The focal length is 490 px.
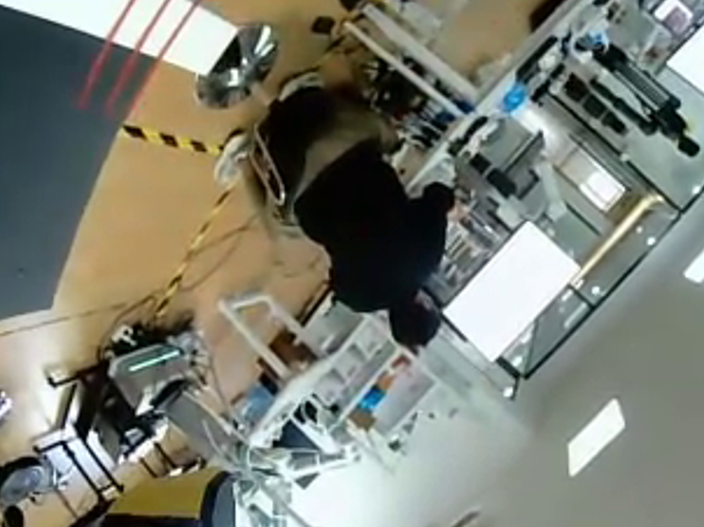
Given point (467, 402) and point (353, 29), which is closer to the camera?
point (353, 29)

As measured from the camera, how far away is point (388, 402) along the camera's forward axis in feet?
15.916

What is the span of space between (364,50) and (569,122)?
4258 millimetres

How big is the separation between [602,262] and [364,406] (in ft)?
11.264

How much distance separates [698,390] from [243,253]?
9.594ft

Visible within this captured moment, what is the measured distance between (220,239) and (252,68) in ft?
3.654

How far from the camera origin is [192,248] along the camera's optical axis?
248.3cm

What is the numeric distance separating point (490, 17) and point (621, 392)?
120.75 inches

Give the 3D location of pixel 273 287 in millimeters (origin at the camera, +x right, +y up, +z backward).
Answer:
(-614, -183, -3796)

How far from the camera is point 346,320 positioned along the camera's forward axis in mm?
4828

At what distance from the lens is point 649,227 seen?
17.404 ft

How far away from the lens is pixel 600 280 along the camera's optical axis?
560.3 cm

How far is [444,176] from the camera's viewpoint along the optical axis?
6.638 ft

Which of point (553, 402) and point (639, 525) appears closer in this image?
point (639, 525)

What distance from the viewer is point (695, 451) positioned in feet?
6.417

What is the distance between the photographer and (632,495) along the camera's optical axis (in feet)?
7.157

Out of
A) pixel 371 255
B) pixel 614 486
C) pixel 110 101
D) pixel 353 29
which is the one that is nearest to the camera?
pixel 110 101

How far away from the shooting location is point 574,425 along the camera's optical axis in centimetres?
378.3

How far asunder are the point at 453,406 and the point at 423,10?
11.916 ft

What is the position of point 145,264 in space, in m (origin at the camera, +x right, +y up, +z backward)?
(-1.021, -0.002, -2.250)

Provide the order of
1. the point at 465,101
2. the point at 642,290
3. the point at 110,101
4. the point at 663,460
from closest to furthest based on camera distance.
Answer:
the point at 110,101
the point at 465,101
the point at 663,460
the point at 642,290

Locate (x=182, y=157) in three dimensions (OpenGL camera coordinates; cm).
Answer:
(-72.1, 42.0, -192.5)
